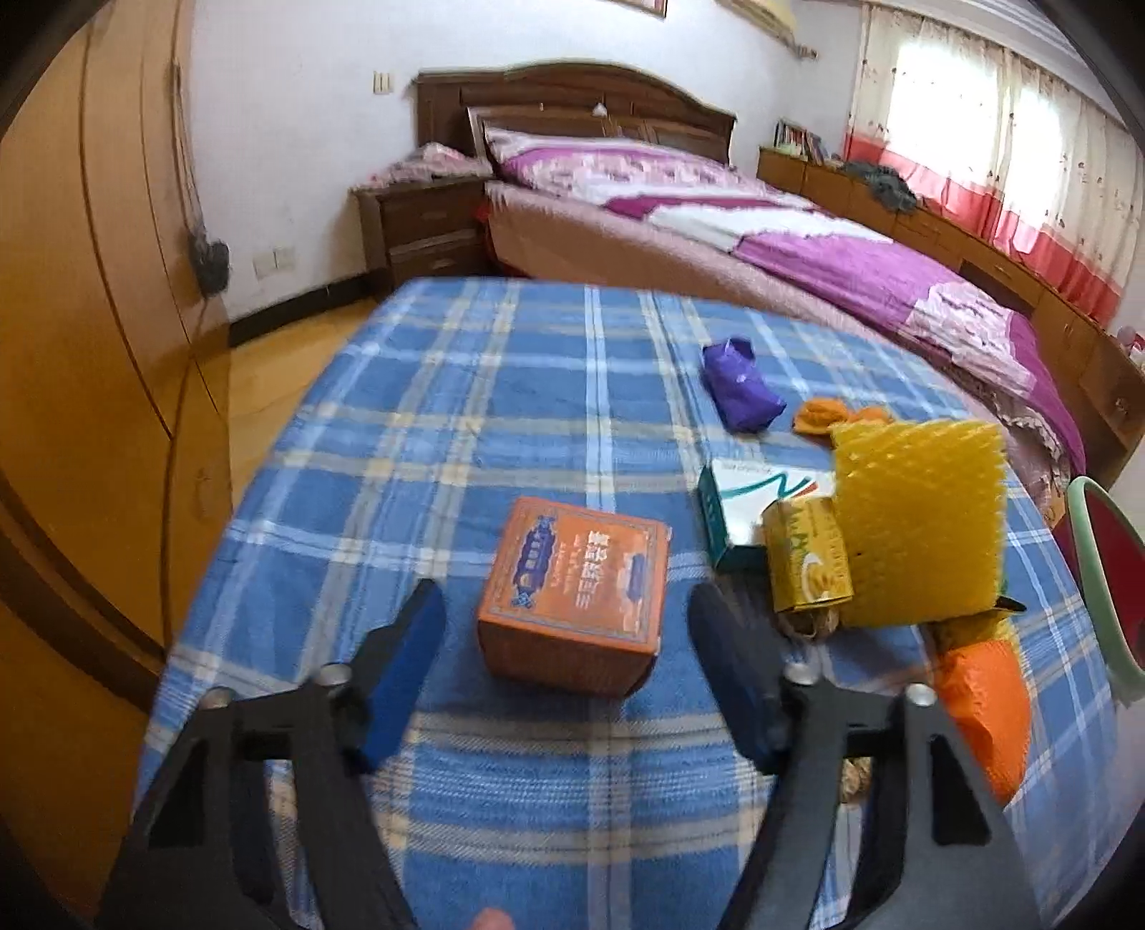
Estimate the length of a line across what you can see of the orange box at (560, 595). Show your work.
Physical size: about 4.7 cm
Endpoints: (486, 582), (662, 614)
Apparent size = sqrt((662 - 486)^2 + (614 - 582)^2) = 179 px
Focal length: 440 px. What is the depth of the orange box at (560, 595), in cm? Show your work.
Depth = focal length * physical size / apparent size = 440 * 4.7 / 179 = 11.6 cm
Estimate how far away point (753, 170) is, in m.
2.569
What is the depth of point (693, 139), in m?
2.007
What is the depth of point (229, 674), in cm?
11.5
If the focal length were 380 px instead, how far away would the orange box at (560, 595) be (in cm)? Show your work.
Depth = focal length * physical size / apparent size = 380 * 4.7 / 179 = 10.0 cm
